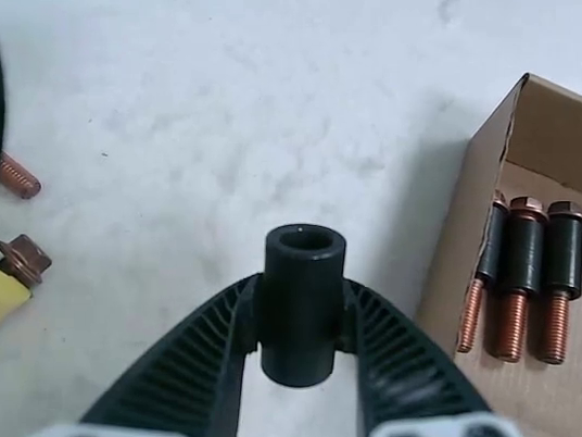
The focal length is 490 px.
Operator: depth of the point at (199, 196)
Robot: 0.217 metres
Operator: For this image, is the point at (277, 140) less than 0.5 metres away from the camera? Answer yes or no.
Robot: Yes
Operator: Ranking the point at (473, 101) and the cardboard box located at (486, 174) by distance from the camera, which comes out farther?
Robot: The point at (473, 101)
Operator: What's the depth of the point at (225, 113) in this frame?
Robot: 0.239 metres
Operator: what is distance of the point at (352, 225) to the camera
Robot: 0.220 metres
